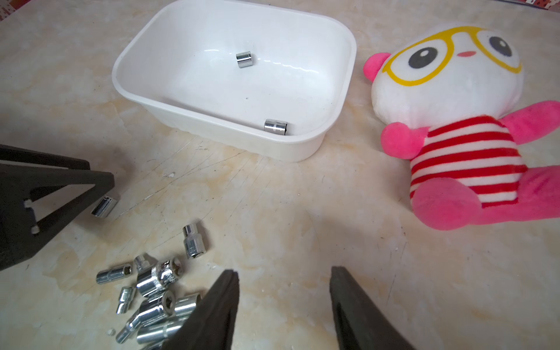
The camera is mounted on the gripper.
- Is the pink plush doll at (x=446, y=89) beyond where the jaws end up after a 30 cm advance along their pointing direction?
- No
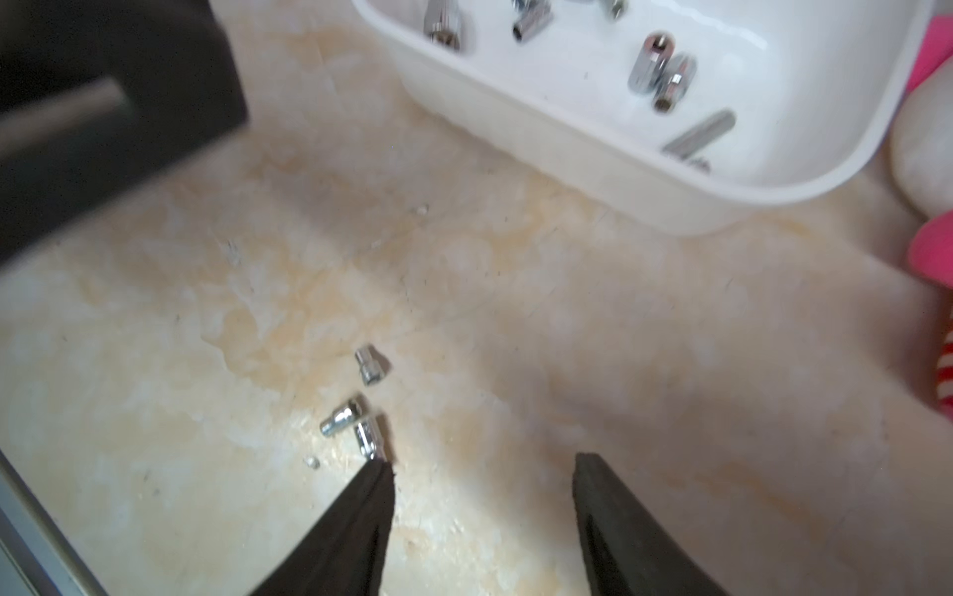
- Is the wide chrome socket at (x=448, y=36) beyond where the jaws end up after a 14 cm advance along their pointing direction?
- Yes
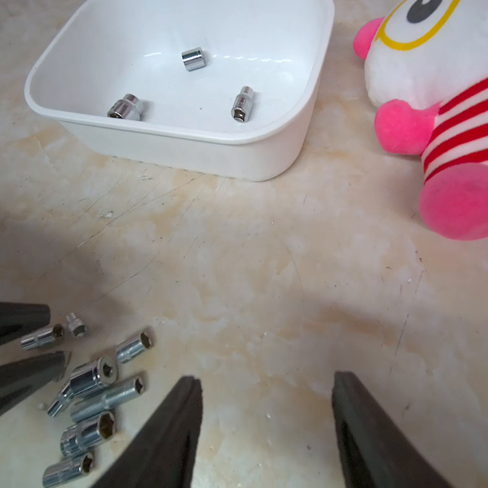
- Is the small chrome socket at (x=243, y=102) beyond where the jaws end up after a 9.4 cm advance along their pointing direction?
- Yes
